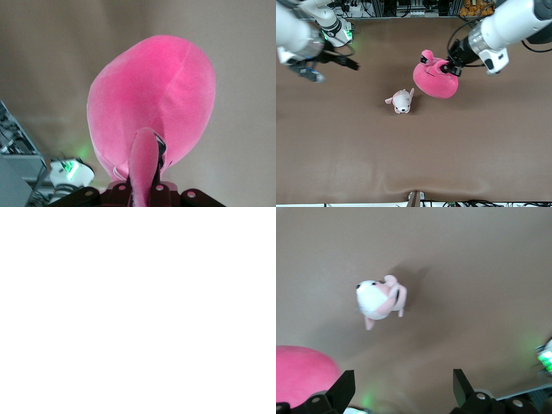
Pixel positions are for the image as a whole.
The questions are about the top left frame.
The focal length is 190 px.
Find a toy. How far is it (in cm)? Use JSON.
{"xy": [156, 103], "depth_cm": 16.9}
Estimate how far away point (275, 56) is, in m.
0.510
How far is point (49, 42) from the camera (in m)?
0.562
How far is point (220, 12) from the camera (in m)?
0.464
